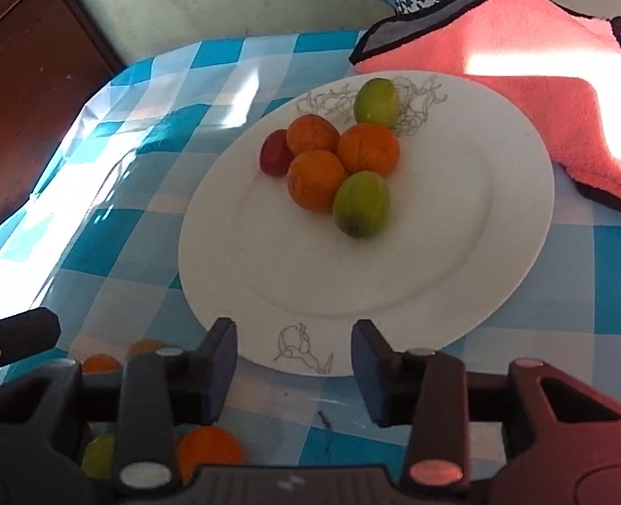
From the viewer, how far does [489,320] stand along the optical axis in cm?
20.5

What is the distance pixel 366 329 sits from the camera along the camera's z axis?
0.412 ft

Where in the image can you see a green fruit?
(98,454)

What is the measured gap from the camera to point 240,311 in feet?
0.786

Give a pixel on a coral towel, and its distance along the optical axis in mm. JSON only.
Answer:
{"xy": [561, 87], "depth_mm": 229}

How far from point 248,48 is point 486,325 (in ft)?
1.091

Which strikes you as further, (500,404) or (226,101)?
(226,101)

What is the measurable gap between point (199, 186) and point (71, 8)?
31.9 cm

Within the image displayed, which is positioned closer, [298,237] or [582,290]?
[582,290]

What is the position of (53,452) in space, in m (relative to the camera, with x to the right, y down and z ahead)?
(-0.035, 0.029, 0.058)

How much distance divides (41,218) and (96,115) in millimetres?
144

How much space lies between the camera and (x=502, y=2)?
0.908 ft

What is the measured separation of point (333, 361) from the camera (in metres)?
0.203

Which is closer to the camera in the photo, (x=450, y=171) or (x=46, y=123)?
(x=450, y=171)

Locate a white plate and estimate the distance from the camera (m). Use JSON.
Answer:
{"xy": [363, 286], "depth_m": 0.232}

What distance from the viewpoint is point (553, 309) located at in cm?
19.7

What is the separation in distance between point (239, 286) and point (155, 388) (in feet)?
0.560

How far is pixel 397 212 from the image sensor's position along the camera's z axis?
251 mm

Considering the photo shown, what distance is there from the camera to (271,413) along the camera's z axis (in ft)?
0.702

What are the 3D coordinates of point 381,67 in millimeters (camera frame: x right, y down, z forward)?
(50, -128, 324)
